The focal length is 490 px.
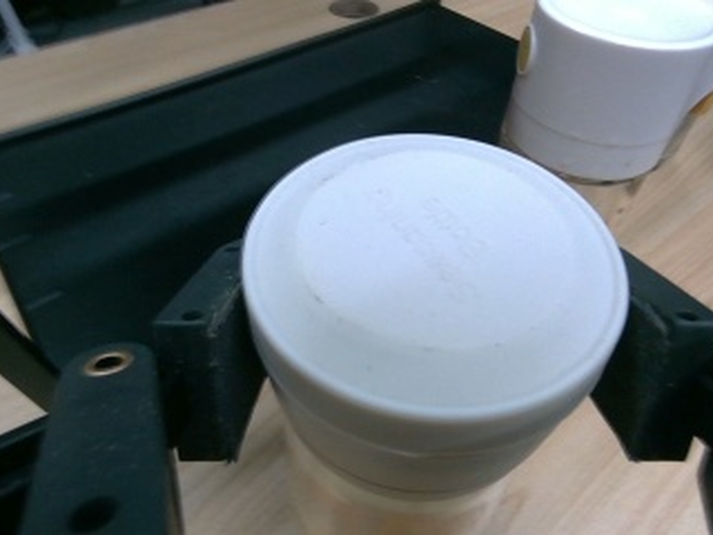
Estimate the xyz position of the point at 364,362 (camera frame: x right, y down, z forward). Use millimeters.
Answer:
(1, 13, 65)

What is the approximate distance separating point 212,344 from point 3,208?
0.25 metres

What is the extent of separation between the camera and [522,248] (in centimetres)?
7.7

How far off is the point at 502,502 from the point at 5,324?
173 mm

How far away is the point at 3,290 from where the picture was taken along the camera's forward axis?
0.24 m

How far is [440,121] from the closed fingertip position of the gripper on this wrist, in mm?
230

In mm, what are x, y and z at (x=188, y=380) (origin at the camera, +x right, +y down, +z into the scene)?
(-26, 17, 76)

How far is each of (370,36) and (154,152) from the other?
0.21 meters

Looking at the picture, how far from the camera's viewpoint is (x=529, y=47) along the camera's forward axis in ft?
0.52

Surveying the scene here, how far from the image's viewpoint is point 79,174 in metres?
0.28

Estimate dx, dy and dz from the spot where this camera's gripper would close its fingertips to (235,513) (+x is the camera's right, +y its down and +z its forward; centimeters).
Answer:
(-5.8, 8.6, 6.3)

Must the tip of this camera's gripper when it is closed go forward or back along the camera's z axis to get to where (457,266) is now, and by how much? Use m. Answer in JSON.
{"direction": "back", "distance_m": 0.036}

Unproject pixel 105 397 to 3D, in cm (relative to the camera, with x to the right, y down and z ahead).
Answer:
(-3.2, 1.7, 6.3)

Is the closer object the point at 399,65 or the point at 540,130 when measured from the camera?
the point at 540,130

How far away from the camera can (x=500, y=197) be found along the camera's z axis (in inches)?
3.35

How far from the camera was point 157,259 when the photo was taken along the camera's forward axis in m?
0.23

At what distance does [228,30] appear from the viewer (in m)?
0.44

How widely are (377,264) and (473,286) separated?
0.049ft

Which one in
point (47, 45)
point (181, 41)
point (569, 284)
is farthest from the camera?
point (47, 45)

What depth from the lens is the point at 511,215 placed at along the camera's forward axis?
8.2 centimetres

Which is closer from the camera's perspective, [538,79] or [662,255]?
[538,79]

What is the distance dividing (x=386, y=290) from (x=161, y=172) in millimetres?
243

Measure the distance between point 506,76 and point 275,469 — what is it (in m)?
0.31

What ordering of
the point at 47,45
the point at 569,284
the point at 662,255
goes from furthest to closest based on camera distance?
the point at 47,45 → the point at 662,255 → the point at 569,284

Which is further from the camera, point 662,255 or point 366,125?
point 366,125

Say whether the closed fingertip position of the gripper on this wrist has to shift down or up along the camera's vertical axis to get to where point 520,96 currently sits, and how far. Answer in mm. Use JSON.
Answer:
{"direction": "up", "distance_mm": 64}

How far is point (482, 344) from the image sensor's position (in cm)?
6.6
